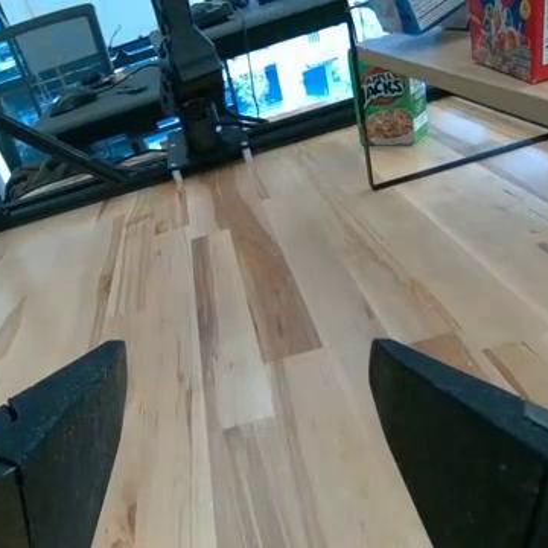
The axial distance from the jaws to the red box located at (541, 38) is 16.0 centimeters.
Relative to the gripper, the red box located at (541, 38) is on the right.
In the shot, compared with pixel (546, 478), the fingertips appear higher.
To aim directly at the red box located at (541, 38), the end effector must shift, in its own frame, up.
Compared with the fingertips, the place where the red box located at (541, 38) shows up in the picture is higher.
